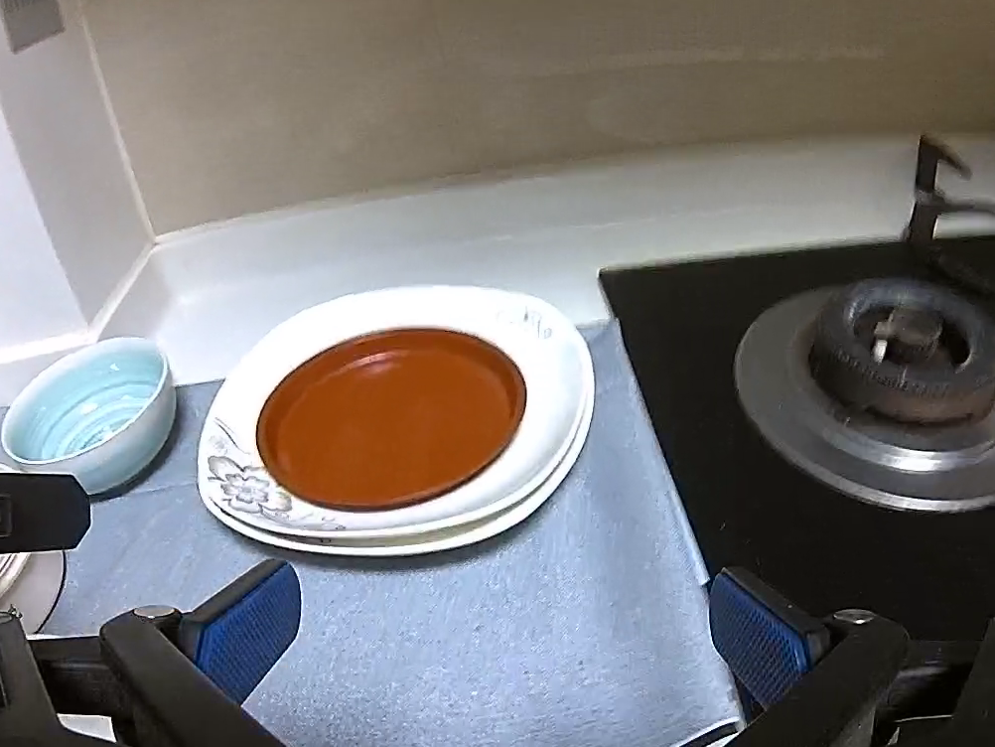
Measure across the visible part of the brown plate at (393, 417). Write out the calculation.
Physical span: about 14.6 cm
Edge pixels: (260, 452), (523, 386)
Span in pixels = sqrt((523 - 260)^2 + (452 - 386)^2) = 271 px
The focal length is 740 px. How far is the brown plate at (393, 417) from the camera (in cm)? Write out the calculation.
Depth = focal length * physical span / span in pixels = 740 * 14.6 / 271 = 39.9 cm
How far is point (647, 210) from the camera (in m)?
0.58
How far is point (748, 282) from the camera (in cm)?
49.9
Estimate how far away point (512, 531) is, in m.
0.35
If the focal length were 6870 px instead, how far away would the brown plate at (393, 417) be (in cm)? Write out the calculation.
Depth = focal length * physical span / span in pixels = 6870 * 14.6 / 271 = 370.1 cm
